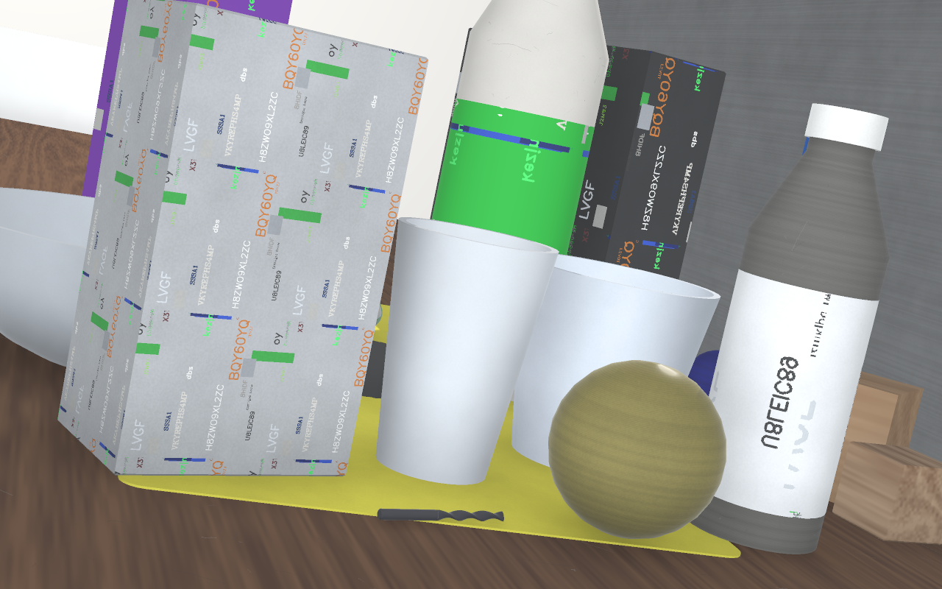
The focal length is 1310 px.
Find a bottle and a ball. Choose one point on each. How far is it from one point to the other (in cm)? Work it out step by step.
Bottle: pixel (799, 338), depth: about 50.5 cm
Ball: pixel (636, 449), depth: about 46.1 cm
Gap in the image plane: about 7.8 cm
Depth gap = 50.5 - 46.1 = 4.4 cm
Total distance = sqrt(gap in the image plane^2 + depth gap^2) = sqrt(7.8^2 + 4.4^2) = 9.0 cm
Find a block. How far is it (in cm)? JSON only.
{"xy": [891, 493], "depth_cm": 57.0}
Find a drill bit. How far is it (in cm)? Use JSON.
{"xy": [435, 515], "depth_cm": 46.5}
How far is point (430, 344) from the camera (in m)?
0.50
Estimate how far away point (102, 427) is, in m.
0.46
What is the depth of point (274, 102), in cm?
44.5
